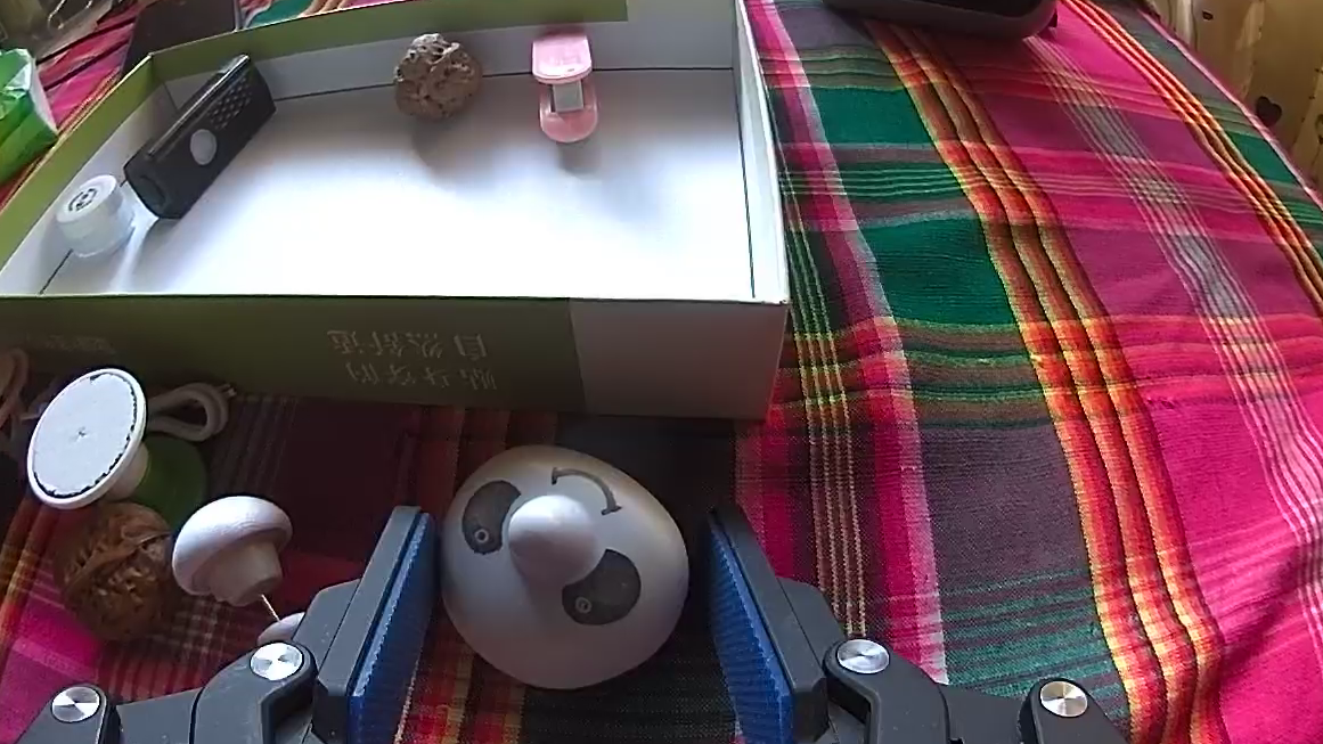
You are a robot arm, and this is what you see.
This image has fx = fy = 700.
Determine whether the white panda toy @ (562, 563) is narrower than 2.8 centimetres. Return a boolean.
false

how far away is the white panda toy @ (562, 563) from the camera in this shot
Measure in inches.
4.0

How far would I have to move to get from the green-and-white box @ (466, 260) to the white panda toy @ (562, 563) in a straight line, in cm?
10.1

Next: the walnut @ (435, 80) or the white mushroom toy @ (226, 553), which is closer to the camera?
white mushroom toy

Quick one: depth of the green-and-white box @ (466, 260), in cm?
18.2

